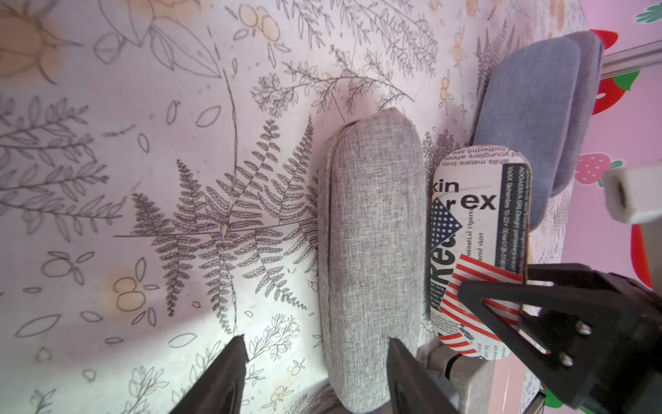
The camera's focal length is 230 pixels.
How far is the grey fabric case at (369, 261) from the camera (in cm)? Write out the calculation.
Physical size ≈ 6.1 cm
Edges: (318, 261), (424, 261)
Apparent size = 424 - 318 = 106 px
Distance = focal length · physical size / apparent size = 230 · 6.1 / 106 = 13.2 cm
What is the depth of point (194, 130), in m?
0.097
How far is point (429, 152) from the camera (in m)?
0.190
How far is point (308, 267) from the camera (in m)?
0.137
